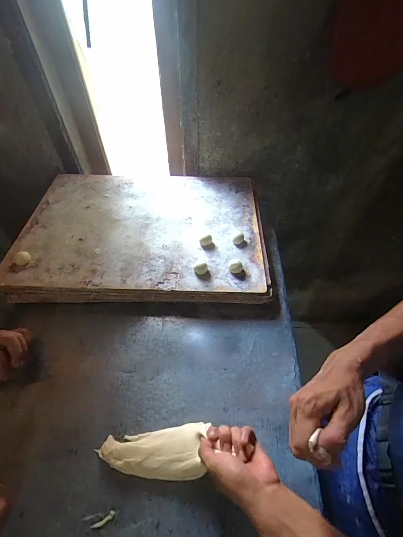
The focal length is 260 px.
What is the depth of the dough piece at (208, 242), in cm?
63.1
